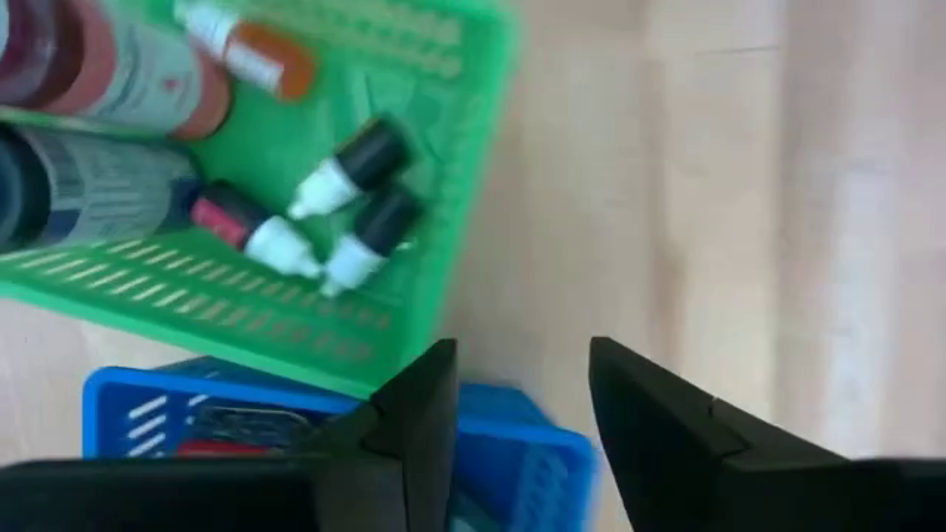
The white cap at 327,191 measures 14 mm across.
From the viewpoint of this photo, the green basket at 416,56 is 167 mm away.
